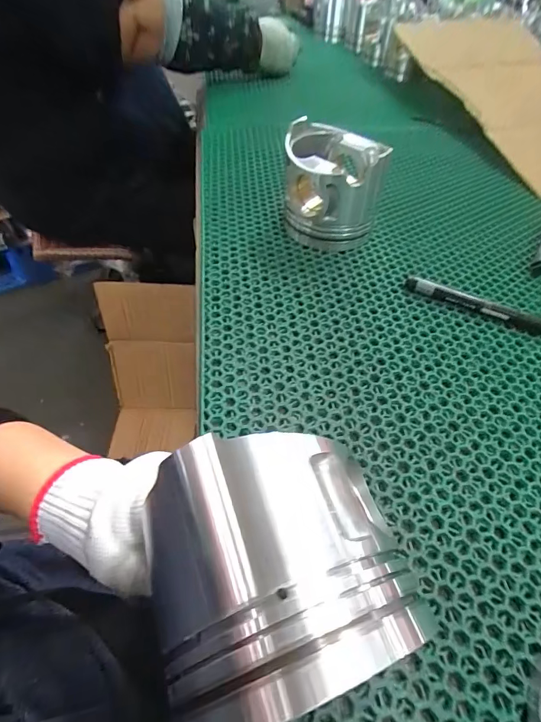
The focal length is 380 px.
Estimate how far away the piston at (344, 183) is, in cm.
42.1
